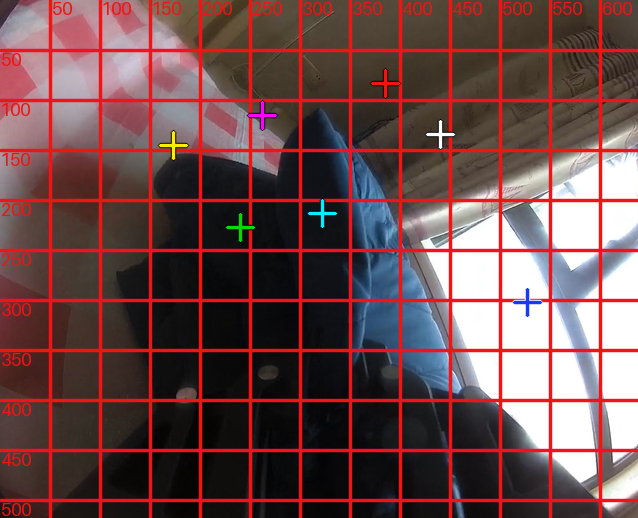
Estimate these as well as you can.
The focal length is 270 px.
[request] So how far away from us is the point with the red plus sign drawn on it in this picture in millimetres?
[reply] 1030 millimeters
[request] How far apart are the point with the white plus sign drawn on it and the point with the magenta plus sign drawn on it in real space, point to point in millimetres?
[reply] 722 millimeters
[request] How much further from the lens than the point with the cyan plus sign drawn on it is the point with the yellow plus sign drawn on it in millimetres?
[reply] 130 millimeters
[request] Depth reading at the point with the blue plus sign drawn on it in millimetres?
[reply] 834 millimeters
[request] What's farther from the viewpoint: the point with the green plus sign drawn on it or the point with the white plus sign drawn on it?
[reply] the point with the white plus sign drawn on it
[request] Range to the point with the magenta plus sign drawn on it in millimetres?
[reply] 858 millimeters
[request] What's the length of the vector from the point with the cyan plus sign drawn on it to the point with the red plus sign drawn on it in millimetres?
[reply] 1266 millimeters
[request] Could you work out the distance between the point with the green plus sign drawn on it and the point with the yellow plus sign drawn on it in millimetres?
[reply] 176 millimeters
